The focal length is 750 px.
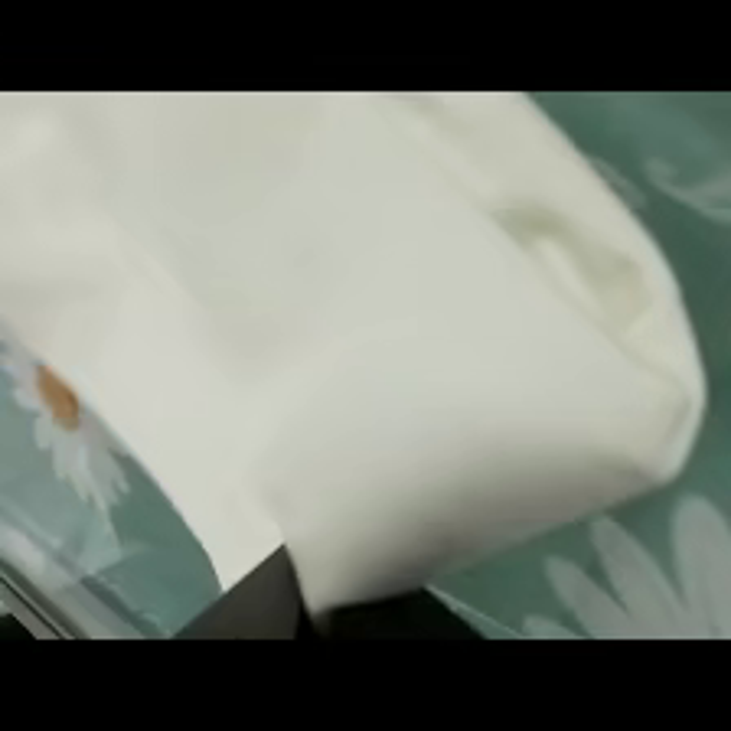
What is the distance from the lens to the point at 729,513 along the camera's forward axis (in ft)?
0.49
